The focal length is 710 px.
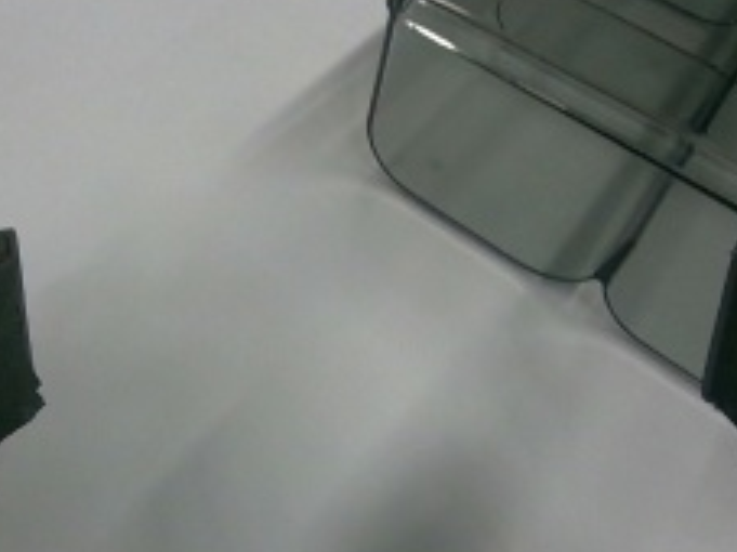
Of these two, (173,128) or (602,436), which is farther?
(173,128)

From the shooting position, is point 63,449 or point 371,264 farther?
point 371,264

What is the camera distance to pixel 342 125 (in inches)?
7.01

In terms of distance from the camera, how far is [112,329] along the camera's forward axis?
0.138 meters

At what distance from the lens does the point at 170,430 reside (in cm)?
13.0

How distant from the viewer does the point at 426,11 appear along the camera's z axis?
133mm

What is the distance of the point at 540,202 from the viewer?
0.480 ft

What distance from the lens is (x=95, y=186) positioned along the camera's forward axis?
0.155m

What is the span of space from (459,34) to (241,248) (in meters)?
0.063

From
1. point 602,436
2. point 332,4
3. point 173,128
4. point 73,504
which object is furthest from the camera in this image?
point 332,4

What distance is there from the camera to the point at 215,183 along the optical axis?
0.161 metres

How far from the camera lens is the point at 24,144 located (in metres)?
0.158

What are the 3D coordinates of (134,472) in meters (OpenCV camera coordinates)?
(-0.042, 0.035, 0.125)

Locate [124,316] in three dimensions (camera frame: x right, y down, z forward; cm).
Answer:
(-5.0, 0.8, 14.0)

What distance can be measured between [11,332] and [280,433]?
62 millimetres

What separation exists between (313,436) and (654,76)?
0.474ft

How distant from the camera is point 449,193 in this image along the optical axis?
0.161 meters

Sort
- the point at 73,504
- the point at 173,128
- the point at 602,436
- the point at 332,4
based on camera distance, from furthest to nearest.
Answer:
the point at 332,4
the point at 173,128
the point at 602,436
the point at 73,504

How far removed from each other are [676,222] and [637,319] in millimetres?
31

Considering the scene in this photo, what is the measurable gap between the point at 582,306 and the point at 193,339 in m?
0.085

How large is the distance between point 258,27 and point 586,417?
0.131 meters

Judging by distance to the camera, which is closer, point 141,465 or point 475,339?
point 141,465

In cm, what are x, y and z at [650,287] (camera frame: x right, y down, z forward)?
(5.5, 0.2, 14.5)
